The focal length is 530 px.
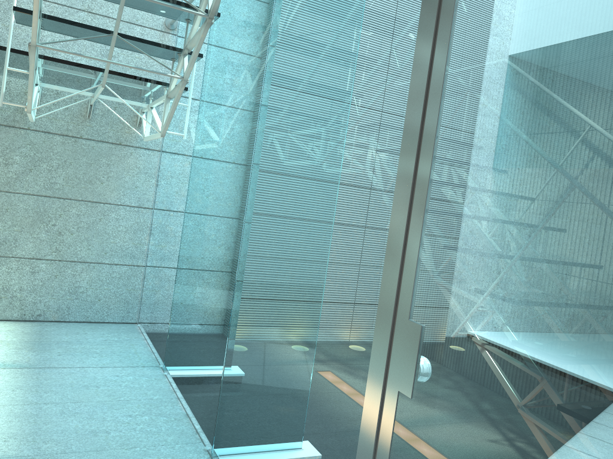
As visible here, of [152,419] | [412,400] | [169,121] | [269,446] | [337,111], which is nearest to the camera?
[412,400]

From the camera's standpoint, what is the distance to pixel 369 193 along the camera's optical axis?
1241mm

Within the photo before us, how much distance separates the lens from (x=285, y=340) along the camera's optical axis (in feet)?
5.07

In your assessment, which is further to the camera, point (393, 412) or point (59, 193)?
point (59, 193)

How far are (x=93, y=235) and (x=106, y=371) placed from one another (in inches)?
43.6

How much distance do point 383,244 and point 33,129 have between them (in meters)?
2.92

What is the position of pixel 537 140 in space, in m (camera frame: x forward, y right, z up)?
(0.82, 0.36, 0.11)

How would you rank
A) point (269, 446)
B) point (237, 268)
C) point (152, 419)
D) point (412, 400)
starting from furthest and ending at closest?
1. point (152, 419)
2. point (237, 268)
3. point (269, 446)
4. point (412, 400)

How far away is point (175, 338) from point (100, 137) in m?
1.55

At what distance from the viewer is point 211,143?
253 cm

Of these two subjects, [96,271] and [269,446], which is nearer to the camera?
[269,446]

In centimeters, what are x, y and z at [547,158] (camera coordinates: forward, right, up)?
(80, 36, 8)

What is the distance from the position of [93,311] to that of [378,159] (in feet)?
9.64

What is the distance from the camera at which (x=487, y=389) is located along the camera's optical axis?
0.85 meters

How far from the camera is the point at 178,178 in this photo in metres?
3.07

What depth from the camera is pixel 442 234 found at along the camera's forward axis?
99cm

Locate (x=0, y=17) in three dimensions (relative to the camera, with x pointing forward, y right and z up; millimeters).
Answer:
(3196, -1844, 1171)

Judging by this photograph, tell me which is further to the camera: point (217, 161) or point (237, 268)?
point (217, 161)

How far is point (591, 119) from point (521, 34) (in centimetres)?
22

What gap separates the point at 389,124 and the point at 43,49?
9.54 ft

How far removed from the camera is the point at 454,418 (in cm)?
91

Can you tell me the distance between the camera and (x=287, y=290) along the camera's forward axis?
5.18 ft

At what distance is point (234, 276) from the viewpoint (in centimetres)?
201
